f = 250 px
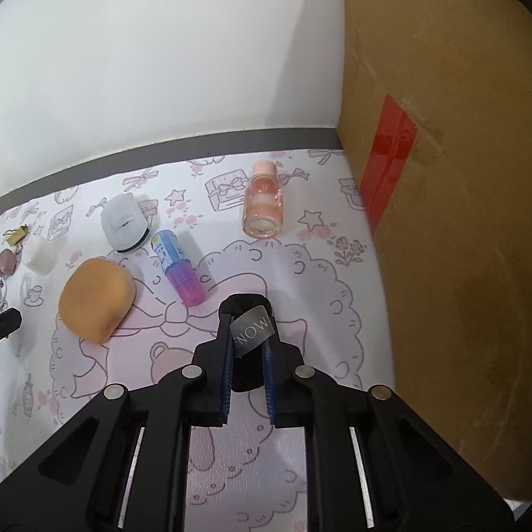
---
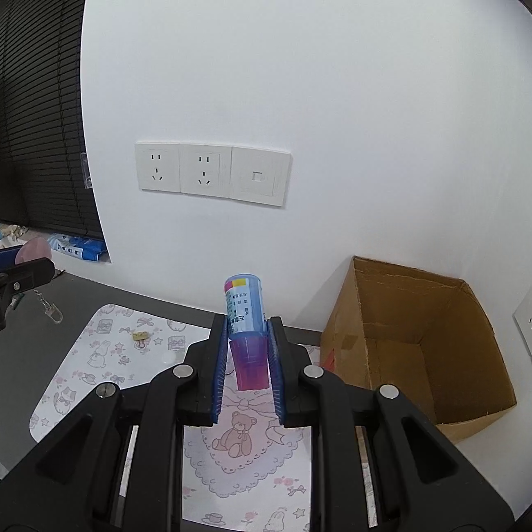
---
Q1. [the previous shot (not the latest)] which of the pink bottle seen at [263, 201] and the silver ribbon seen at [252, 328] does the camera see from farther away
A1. the pink bottle

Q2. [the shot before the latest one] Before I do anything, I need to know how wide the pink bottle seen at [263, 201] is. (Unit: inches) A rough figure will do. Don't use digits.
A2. one inch

